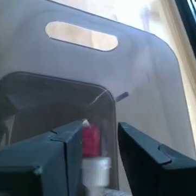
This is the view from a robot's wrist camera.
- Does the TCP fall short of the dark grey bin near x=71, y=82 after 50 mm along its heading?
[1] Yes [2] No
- 1
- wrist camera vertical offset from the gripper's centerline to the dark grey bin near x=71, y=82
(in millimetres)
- 7 mm up
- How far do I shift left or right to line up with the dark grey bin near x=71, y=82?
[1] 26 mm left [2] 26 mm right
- 1
